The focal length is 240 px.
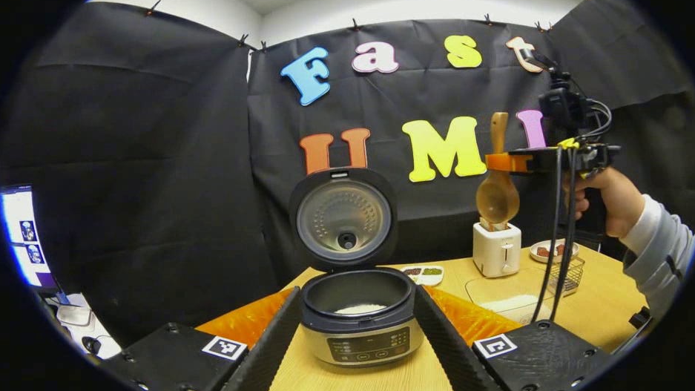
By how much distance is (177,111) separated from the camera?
0.691 metres

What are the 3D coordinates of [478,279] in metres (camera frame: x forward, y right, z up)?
(0.598, 0.392, -0.296)

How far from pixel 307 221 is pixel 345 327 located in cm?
25.2

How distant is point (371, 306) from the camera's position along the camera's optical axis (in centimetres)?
45.4

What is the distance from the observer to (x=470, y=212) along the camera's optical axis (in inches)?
34.88

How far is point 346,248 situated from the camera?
0.488 meters

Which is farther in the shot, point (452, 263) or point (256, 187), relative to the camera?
point (256, 187)

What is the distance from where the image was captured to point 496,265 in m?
0.565

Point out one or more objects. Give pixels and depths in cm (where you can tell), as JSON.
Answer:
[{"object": "wooden table", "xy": [373, 385]}, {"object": "white toaster", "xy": [496, 249], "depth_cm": 56.2}, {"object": "wooden spoon", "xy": [498, 191], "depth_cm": 33.6}]

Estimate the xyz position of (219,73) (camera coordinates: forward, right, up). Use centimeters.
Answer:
(83.7, -61.1, 62.9)

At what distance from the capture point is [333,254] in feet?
1.594

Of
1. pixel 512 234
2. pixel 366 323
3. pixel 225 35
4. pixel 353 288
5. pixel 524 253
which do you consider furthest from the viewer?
pixel 225 35

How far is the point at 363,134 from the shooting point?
97.3 cm

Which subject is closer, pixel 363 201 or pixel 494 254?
pixel 363 201

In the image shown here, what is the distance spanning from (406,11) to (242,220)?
1467mm

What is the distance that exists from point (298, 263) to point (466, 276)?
730 mm

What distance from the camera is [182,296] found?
638 mm

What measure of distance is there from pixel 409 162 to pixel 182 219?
0.930 meters
